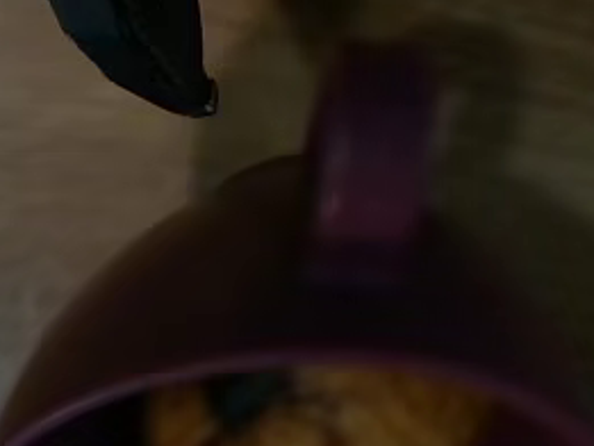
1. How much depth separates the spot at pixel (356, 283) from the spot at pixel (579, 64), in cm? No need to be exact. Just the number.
4
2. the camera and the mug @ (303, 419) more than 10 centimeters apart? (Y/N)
Y
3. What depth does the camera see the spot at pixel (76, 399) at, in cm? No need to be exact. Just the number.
11
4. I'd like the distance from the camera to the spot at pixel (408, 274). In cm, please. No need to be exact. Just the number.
12
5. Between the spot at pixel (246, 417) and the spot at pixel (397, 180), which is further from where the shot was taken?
spot at pixel (246, 417)
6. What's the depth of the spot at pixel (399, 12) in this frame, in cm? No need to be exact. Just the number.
15
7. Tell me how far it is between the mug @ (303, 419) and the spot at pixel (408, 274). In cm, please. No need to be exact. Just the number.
4
